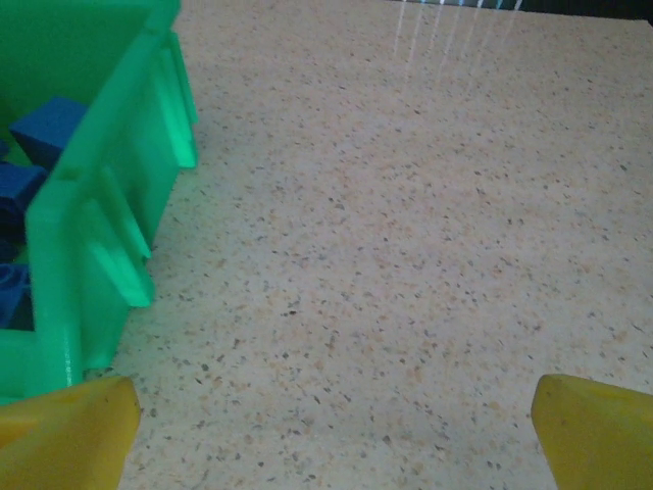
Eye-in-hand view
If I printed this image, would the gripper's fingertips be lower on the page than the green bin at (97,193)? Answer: yes
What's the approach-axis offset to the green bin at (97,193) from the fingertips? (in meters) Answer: 0.052 meters
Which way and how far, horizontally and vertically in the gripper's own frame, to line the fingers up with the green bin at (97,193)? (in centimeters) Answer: 7.5 centimeters left, 3.2 centimeters up
